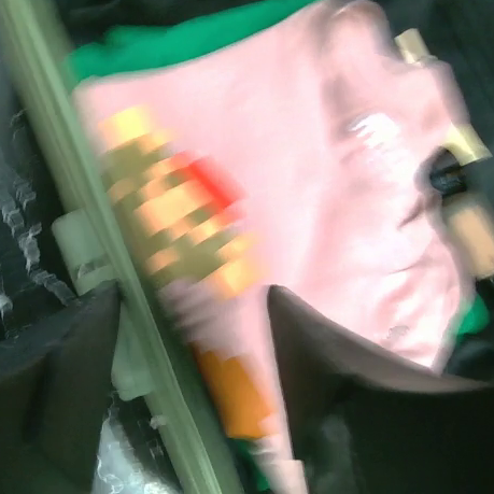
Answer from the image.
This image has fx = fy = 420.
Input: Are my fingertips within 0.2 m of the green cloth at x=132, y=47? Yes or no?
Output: Yes.
